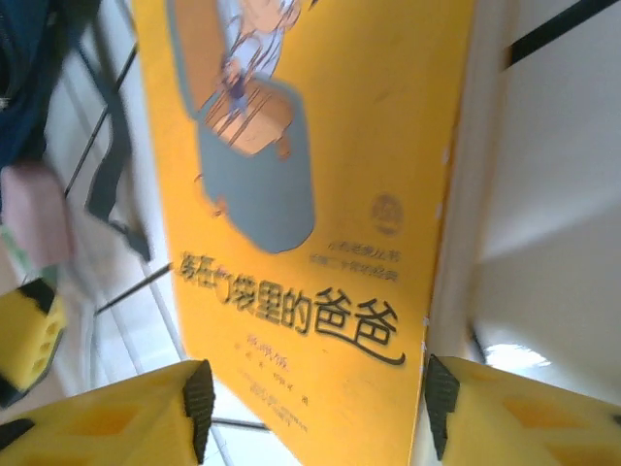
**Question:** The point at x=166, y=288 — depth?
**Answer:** I'd estimate 23.4 cm.

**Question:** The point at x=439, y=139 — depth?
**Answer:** I'd estimate 8.0 cm.

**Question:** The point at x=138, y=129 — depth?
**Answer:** I'd estimate 20.3 cm.

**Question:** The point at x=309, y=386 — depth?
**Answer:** I'd estimate 13.5 cm.

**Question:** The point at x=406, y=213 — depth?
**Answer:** I'd estimate 9.1 cm.

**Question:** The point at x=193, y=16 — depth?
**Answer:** I'd estimate 12.7 cm.

